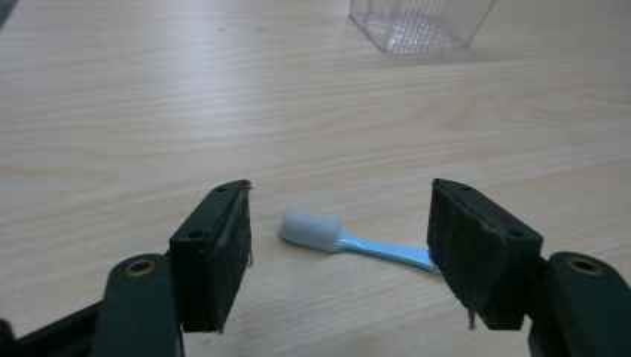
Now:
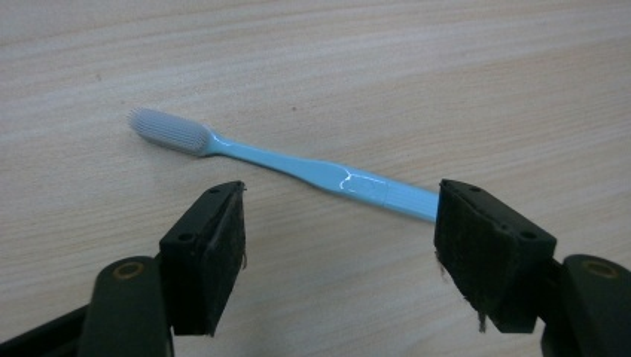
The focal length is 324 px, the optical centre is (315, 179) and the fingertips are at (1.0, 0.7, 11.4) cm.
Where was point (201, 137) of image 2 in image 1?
[334, 231]
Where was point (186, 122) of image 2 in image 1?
[326, 216]
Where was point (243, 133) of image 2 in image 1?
[365, 232]
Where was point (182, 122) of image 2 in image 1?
[322, 216]
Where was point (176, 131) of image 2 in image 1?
[315, 225]
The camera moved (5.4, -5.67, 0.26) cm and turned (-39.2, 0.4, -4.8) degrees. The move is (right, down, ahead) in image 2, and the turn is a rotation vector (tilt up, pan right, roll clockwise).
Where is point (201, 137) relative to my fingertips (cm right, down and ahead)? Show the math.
In image 1: (334, 231)
Lens distortion: small
Corrected for the turn = (334, 231) rotated by (39.2, -0.4, 4.8) degrees = (340, -7)
Disparity in y = -7 - 137 = -144 px
Pixels from centre = -7 - 179 = -186 px
Depth = (focal length · move down - pixels from centre · move ahead) / disparity = (324 · (-5.67) - (-186) · 0.26) / (-144) = (-1837.08 - (-48.36)) / (-144) = -1788.72 / (-144) = 12.4 cm
Right of the camera = (x - centre x) · depth / focal length = (201 - 315) · 12.4 / 324 = -4.4 cm
Down from the camera = (y - centre y) · depth / focal length = (137 - 179) · 12.4 / 324 = -1.6 cm
Offset = (right, down, depth) - fingertips = (-4.4, -1.6, 12.4) - (1.0, 0.7, 11.4) = (-5.4, -2.3, 1.0) cm
Between the fingers? no
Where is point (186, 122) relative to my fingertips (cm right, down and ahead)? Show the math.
In image 1: (326, 216)
Lens distortion: small
Corrected for the turn = (326, 216) rotated by (39.2, -0.4, 4.8) degrees = (333, -28)
Disparity in y = -28 - 122 = -150 px
Pixels from centre = -28 - 179 = -207 px
Depth = (focal length · move down - pixels from centre · move ahead) / disparity = (324 · (-5.67) - (-207) · 0.26) / (-150) = (-1837.08 - (-53.82)) / (-150) = -1783.26 / (-150) = 11.9 cm
Right of the camera = (x - centre x) · depth / focal length = (186 - 315) · 11.9 / 324 = -4.7 cm
Down from the camera = (y - centre y) · depth / focal length = (122 - 179) · 11.9 / 324 = -2.1 cm
Offset = (right, down, depth) - fingertips = (-4.7, -2.1, 11.9) - (1.0, 0.7, 11.4) = (-5.7, -2.8, 0.5) cm
Between the fingers? no
